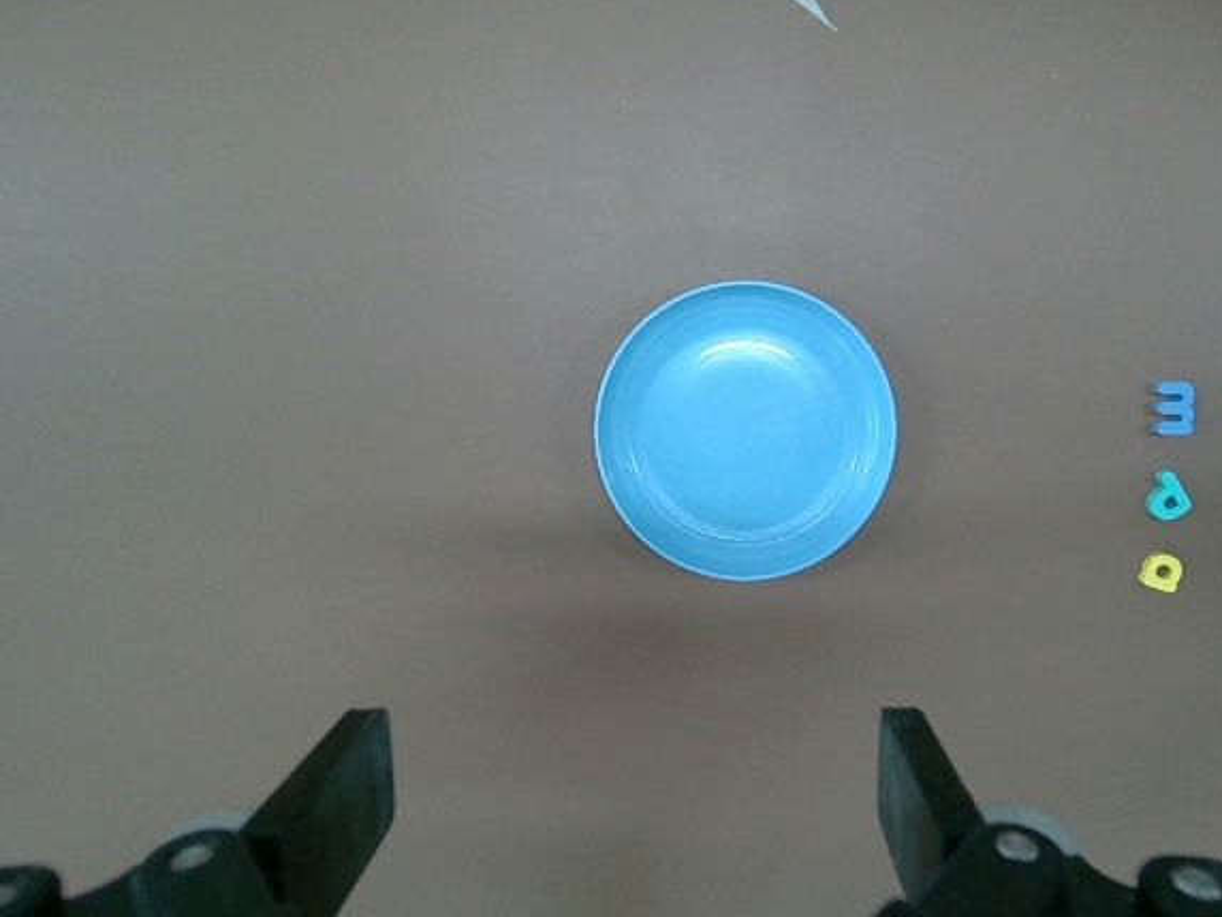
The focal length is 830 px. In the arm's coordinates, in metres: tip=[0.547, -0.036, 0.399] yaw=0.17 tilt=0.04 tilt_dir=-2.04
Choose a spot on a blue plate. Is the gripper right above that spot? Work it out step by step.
Blue plate: pixel (748, 415)
Going straight down, the gripper lands at: (688, 437)
Offset right in the picture ≈ 0.041 m
Offset up in the picture ≈ 0.014 m
Picture right, in the arm's axes = (cos(yaw), sin(yaw)) = (cos(0.17), sin(0.17)) = (0.986, 0.169)
Picture up, in the arm's axes = (-sin(yaw), cos(yaw)) = (-0.169, 0.986)
Move = offset right · picture right + offset up · picture up = 0.041 · (0.986, 0.169) + 0.014 · (-0.169, 0.986) = (0.038, 0.021) m
Goal = tip + move = (0.547, -0.036) + (0.038, 0.021) = (0.585, -0.015) m
Distance to move = √(0.038² + 0.021²) = 0.043 m
Lined up (within 0.02 m)? 0.043 ≥ 0.02, so no
